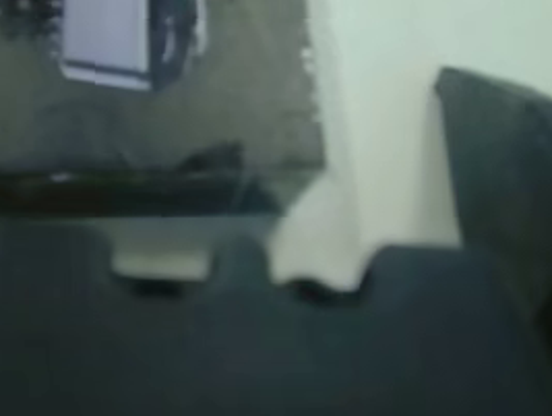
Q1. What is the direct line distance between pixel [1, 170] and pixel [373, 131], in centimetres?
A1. 6.7 centimetres

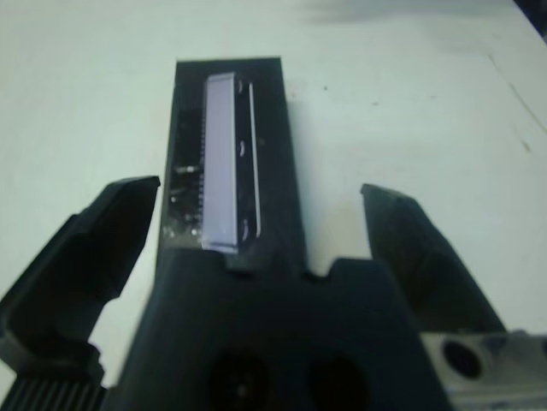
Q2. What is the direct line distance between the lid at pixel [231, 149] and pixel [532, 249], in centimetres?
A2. 15.4 centimetres

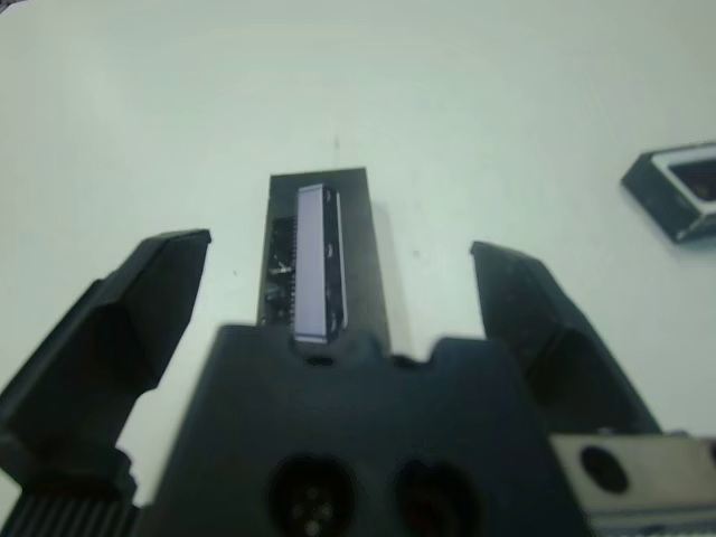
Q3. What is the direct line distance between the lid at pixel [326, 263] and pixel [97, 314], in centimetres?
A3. 9.5 centimetres

